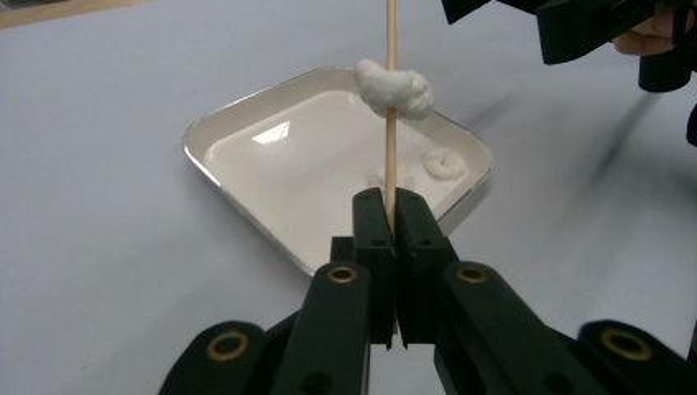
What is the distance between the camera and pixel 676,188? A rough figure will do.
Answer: I'd say 10 inches.
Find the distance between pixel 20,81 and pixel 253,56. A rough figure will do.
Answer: My estimate is 7 inches.
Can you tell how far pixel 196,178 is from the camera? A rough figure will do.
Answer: The depth is 8 inches.
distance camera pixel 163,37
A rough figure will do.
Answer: It's 13 inches away.
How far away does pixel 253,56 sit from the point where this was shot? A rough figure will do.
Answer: Somewhere near 12 inches.
